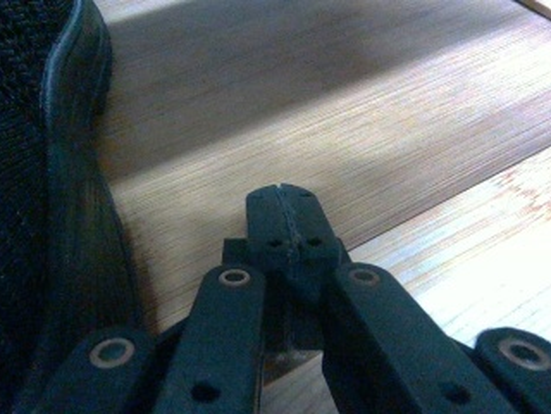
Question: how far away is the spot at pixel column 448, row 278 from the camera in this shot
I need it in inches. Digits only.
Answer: 4.3

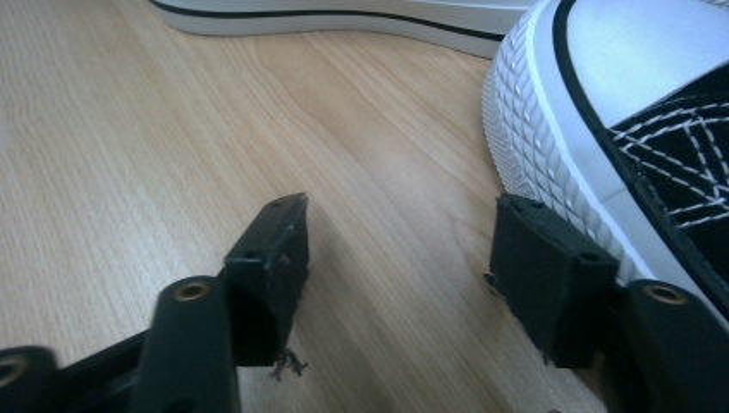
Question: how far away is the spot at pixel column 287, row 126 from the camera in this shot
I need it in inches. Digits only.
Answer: 5.4

